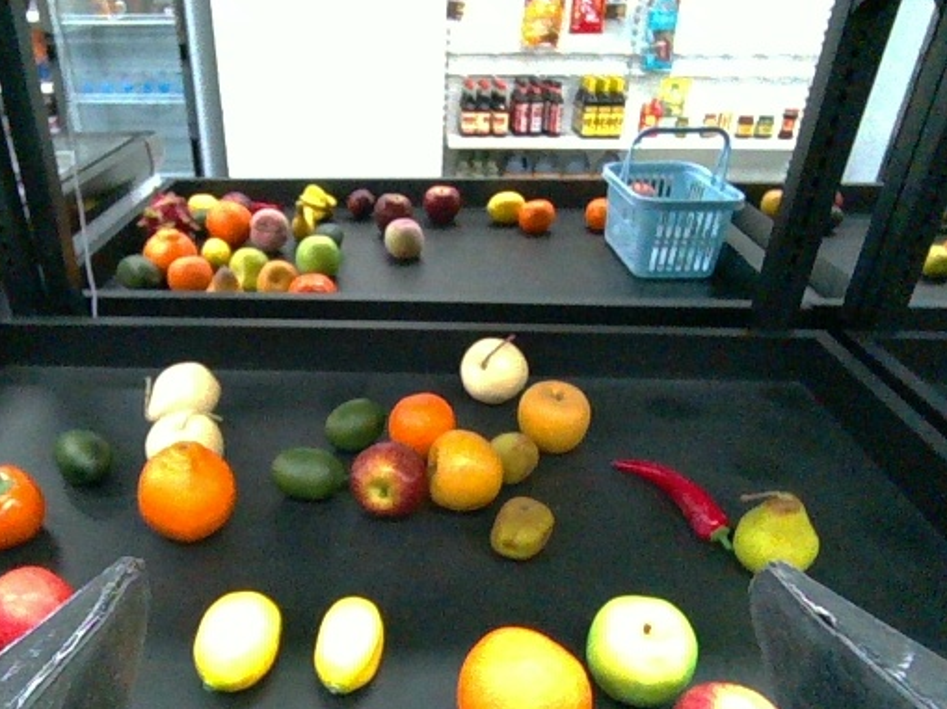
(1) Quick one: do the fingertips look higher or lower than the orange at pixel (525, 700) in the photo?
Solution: higher
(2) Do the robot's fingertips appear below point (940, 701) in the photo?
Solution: no
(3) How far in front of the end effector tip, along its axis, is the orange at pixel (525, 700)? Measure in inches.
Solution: 11
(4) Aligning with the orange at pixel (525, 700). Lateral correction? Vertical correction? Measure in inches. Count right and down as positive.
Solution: (+3, +14)
